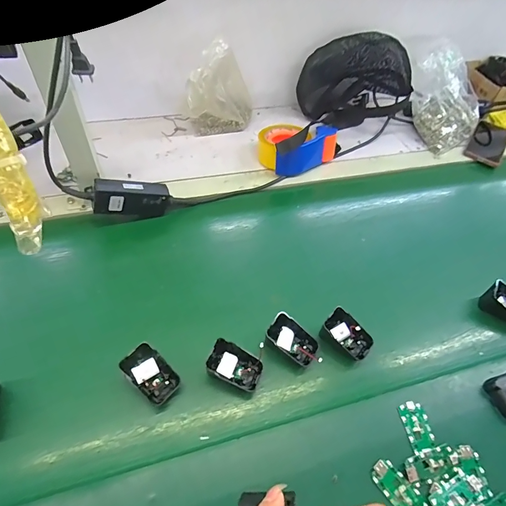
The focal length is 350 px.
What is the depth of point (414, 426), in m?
0.420
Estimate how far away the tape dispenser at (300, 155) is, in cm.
70.7
